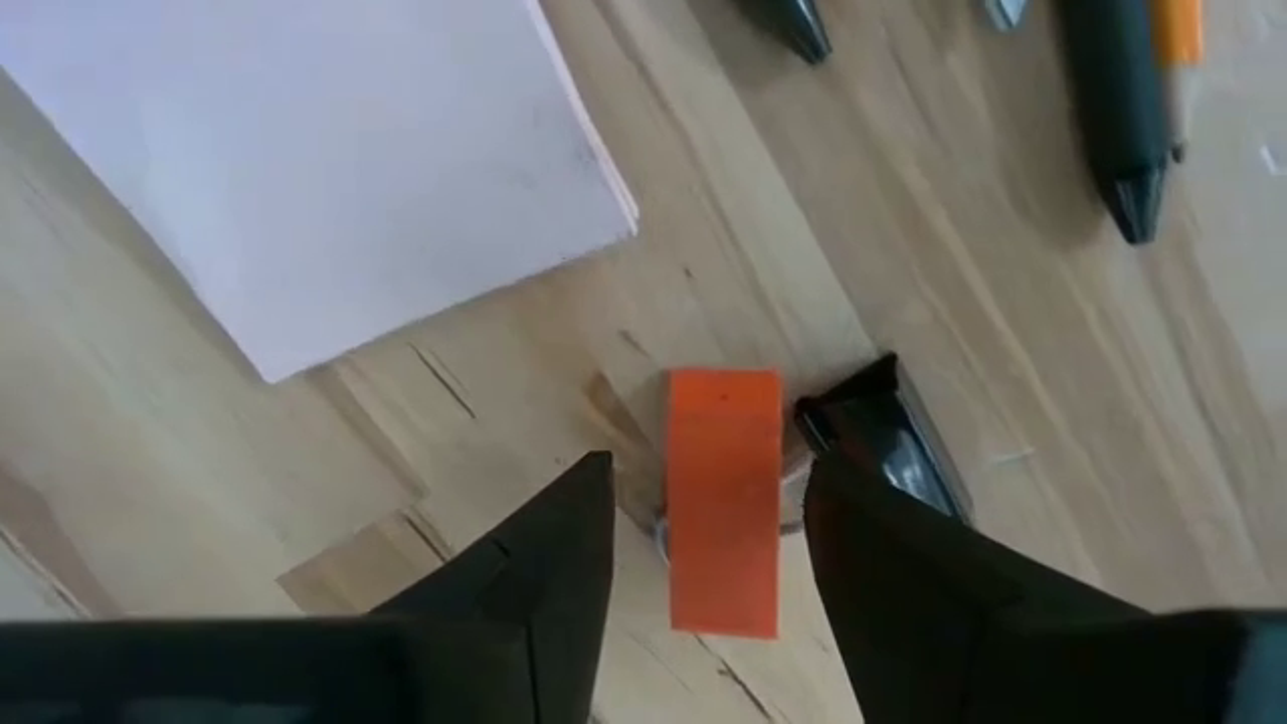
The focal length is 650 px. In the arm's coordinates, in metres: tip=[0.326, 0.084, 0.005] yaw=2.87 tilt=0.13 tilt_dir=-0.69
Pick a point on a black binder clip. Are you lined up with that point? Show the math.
Black binder clip: pixel (873, 435)
Spot straight below the gripper: (721, 467)
Offset right in the image: about 0.026 m
Offset up in the image: about 0.005 m
Image right, in the arm's axes = (cos(yaw), sin(yaw)) = (cos(2.87), sin(2.87)) = (-0.963, 0.268)
Image up, in the arm's axes = (-sin(yaw), cos(yaw)) = (-0.268, -0.963)
Move = offset right * image right + offset up * image up = 0.026 * (-0.963, 0.268) + 0.005 * (-0.268, -0.963) = (-0.026, 0.002) m
Goal = tip + move = (0.326, 0.084) + (-0.026, 0.002) = (0.300, 0.086) m
Length of the move = sqrt((-0.026)^2 + 0.002^2) = 0.026 m
Lined up (within 0.02 m)? 0.026 >= 0.02, so no
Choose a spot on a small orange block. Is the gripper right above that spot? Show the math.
Small orange block: pixel (726, 501)
Spot straight below the gripper: (721, 467)
Offset right in the image: about 0.001 m
Offset up in the image: about -0.007 m
Image right, in the arm's axes = (cos(yaw), sin(yaw)) = (cos(2.87), sin(2.87)) = (-0.963, 0.268)
Image up, in the arm's axes = (-sin(yaw), cos(yaw)) = (-0.268, -0.963)
Move = offset right * image right + offset up * image up = 0.001 * (-0.963, 0.268) + (-0.007) * (-0.268, -0.963) = (0.001, 0.007) m
Goal = tip + move = (0.326, 0.084) + (0.001, 0.007) = (0.327, 0.091) m
Length of the move = sqrt(0.001^2 + 0.007^2) = 0.007 m
Lined up (within 0.02 m)? 0.007 < 0.02, so yes
